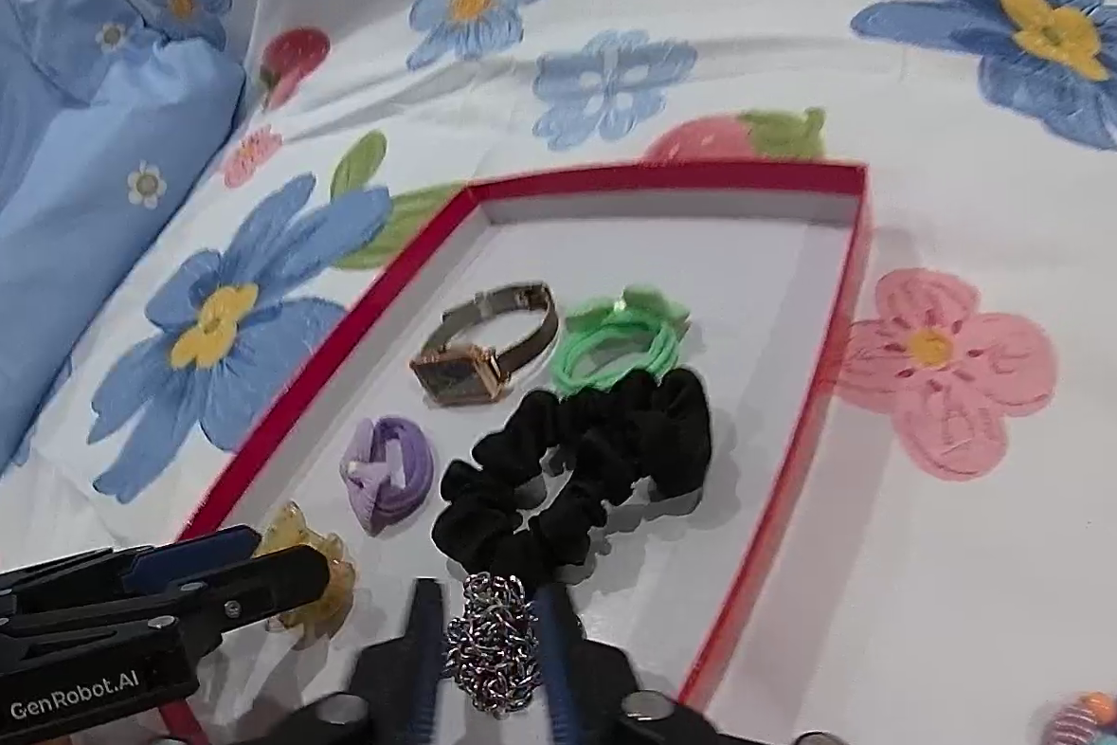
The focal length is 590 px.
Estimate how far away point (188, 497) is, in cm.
27.7
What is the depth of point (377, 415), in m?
0.25
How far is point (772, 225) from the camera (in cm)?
20.3
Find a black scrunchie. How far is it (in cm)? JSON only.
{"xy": [647, 426], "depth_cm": 15.0}
